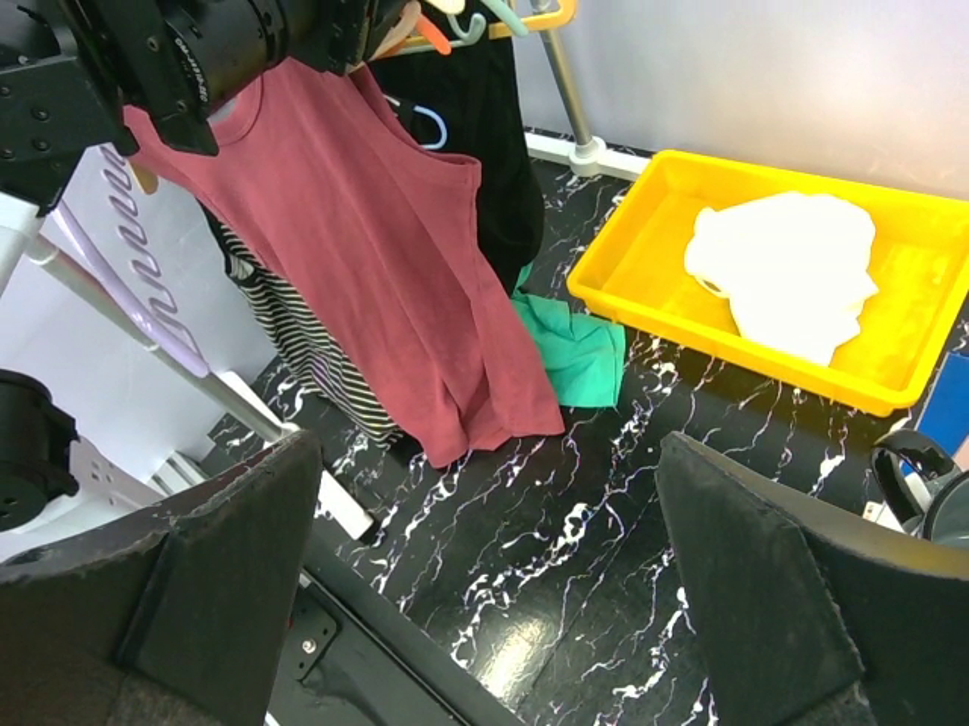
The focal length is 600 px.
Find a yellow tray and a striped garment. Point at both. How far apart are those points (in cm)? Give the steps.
Yellow tray: at (630, 276), depth: about 75.4 cm
Striped garment: at (311, 354), depth: about 78.7 cm
Offset in the image plane: about 42.8 cm
Depth offset = 78.7 - 75.4 = 3.3 cm
Straight-line distance = sqrt(offset in the image plane^2 + depth offset^2) = sqrt(42.8^2 + 3.3^2) = 42.9 cm
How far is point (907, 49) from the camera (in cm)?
56.1
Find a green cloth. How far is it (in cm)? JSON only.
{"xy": [580, 347], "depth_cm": 70.6}
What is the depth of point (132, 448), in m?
0.81
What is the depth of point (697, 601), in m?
0.12
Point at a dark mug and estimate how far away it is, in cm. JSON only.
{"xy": [936, 518], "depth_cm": 23.6}
